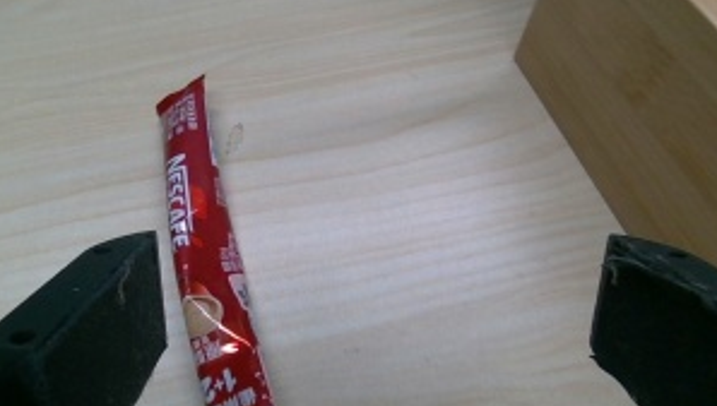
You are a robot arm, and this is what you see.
i need the depth for the single red Nescafe sachet @ column 210, row 275
Report lengths in metres. Digits only.
=> 0.165
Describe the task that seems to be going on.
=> Picking up a Nescafe sachet
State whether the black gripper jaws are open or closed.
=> Open
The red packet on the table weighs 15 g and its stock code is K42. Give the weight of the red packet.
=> 15 g
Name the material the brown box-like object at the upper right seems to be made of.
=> Wood, possibly bamboo
